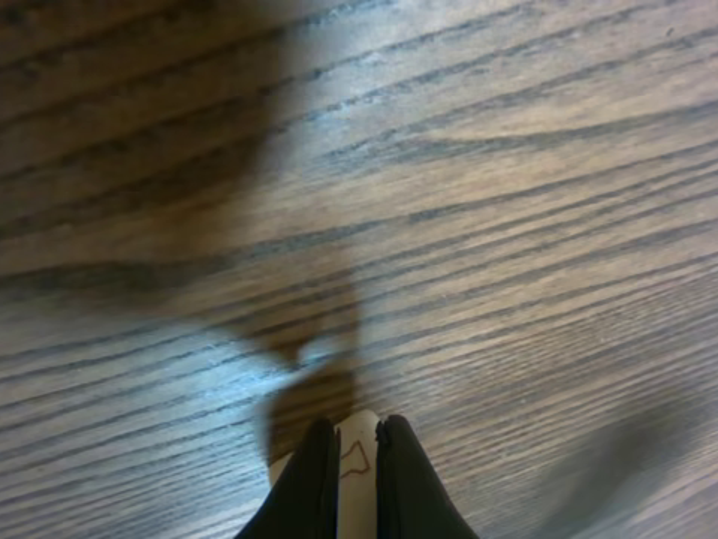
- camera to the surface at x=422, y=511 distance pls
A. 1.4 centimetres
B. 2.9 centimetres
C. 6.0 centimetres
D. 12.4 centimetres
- C
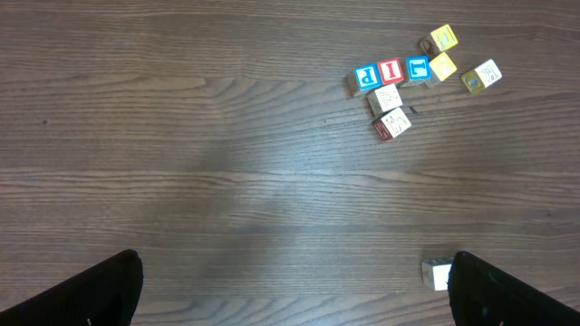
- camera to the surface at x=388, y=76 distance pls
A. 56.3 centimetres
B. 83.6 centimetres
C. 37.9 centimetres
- C
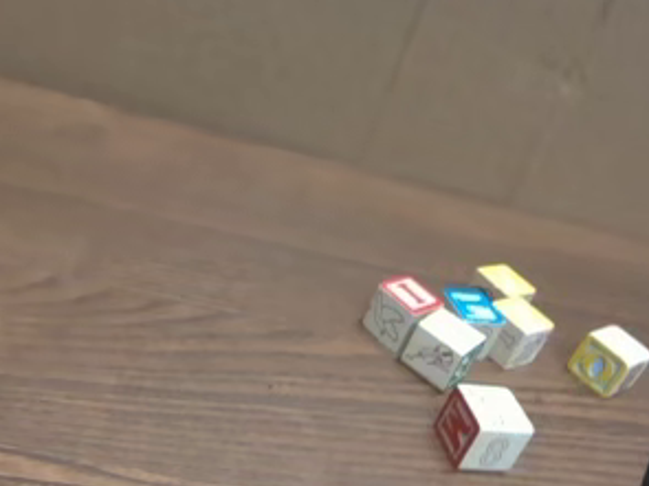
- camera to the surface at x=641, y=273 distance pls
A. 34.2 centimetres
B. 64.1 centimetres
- B
